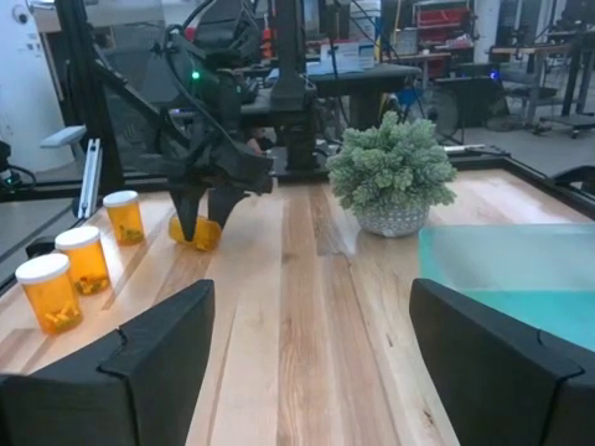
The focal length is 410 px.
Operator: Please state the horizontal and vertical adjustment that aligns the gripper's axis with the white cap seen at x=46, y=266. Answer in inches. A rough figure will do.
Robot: 9 inches to the left, then 4 inches down
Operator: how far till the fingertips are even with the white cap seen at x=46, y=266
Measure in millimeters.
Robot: 232 millimeters
